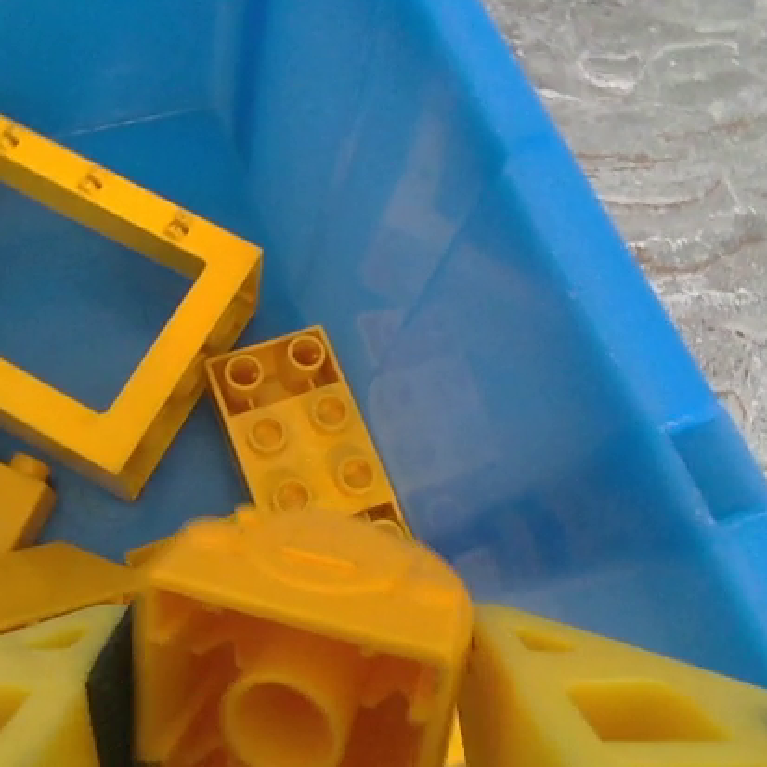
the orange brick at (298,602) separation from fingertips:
2.0 centimetres
